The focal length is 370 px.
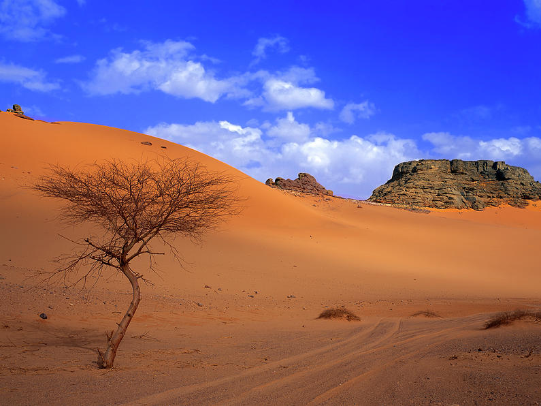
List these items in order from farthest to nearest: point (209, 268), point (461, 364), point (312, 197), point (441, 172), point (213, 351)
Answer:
point (441, 172), point (312, 197), point (209, 268), point (213, 351), point (461, 364)

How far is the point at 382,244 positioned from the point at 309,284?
443 inches

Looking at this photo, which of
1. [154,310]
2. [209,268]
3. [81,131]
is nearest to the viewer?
[154,310]

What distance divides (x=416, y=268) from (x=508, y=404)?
18.2 meters

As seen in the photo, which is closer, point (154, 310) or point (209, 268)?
point (154, 310)

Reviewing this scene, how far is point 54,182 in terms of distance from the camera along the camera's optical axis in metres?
7.70

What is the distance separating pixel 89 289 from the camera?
11994mm

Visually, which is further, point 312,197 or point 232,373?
point 312,197

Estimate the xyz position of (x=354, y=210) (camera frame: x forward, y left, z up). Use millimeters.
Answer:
(35995, -8173, -699)

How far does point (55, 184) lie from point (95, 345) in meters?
3.46

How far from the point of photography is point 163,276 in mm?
14746

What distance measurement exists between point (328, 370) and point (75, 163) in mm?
23584

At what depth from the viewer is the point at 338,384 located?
17.0ft

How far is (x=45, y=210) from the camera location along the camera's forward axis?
1902 cm

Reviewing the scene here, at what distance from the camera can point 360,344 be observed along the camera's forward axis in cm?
797

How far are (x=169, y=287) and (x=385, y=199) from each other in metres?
46.9

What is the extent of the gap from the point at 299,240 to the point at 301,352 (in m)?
16.4

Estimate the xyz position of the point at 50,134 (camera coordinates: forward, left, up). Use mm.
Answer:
(28077, 16481, 5123)

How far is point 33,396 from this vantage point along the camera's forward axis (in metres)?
4.83

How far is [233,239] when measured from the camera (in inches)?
835

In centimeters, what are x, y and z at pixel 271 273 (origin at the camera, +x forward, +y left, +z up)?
(1689, -3, -320)

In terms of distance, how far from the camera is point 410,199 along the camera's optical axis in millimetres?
53428
